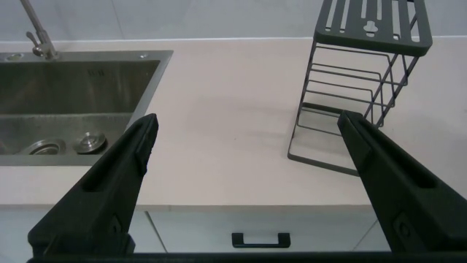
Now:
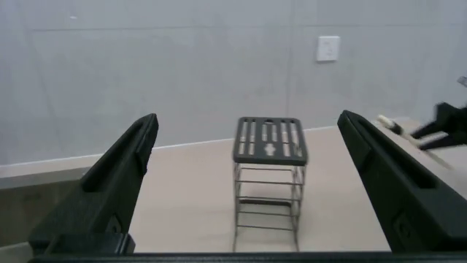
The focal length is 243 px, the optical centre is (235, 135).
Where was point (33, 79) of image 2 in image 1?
out of view
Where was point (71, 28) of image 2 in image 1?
out of view
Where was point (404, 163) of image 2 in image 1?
on the gripper
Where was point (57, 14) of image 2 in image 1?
out of view
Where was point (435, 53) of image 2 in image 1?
out of view
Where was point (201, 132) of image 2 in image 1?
[264, 22]
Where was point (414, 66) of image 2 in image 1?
out of view
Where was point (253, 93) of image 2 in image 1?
out of view
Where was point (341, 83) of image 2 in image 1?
out of view
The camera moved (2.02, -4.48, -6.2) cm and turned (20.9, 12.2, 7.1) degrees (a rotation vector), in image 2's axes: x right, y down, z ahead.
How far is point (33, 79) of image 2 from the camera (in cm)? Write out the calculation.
Match in image 1: out of view, so can't triangulate
Depth by eye ≈ 68.1 cm
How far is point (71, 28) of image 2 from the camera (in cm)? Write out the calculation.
Match in image 1: out of view, so can't triangulate
Depth by eye ≈ 66.3 cm
